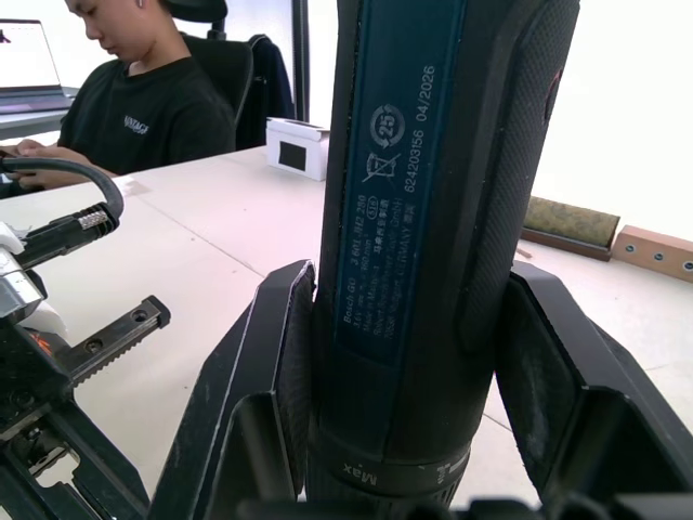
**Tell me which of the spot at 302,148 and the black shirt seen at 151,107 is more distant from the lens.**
black shirt seen at 151,107

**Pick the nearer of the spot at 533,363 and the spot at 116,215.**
spot at 533,363

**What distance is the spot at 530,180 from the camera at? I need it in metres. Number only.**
0.067

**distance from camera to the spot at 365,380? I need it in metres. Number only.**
0.076

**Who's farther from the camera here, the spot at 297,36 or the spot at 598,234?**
spot at 297,36

